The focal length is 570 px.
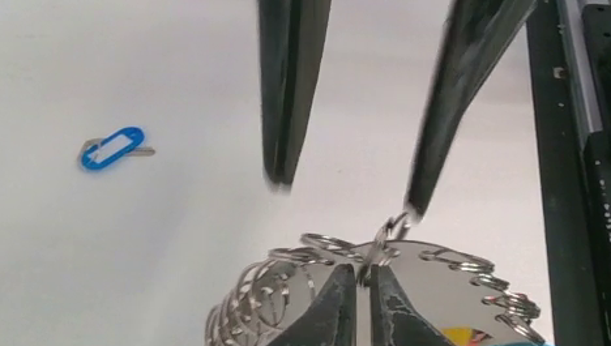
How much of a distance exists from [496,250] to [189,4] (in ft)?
1.235

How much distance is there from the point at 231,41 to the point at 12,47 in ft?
0.625

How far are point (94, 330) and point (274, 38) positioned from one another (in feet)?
0.861

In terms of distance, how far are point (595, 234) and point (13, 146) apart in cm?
41.5

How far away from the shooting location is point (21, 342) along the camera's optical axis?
0.325 metres

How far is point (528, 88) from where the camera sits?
0.443m

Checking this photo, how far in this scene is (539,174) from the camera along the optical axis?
39.0 cm

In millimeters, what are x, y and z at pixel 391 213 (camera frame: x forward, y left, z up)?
(365, -57, -27)

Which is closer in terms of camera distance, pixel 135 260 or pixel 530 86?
pixel 135 260

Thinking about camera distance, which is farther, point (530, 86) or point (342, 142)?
point (530, 86)

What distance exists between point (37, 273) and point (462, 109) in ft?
1.045

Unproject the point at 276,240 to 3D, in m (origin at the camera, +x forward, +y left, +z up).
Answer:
(0.358, 0.018, -0.043)

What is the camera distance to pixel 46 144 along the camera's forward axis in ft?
1.434

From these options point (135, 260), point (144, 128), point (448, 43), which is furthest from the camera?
point (144, 128)

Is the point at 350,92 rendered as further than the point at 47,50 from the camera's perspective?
No

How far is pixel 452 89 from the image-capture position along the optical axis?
114 millimetres

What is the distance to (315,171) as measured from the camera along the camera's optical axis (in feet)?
1.298

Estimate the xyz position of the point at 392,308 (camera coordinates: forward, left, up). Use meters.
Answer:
(0.107, -0.017, -0.026)

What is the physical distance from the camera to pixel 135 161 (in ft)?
1.372

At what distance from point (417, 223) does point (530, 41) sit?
0.249 meters

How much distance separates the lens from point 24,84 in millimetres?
489

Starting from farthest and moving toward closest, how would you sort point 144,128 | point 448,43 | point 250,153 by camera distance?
point 144,128
point 250,153
point 448,43

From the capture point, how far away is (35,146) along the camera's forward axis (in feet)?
1.432
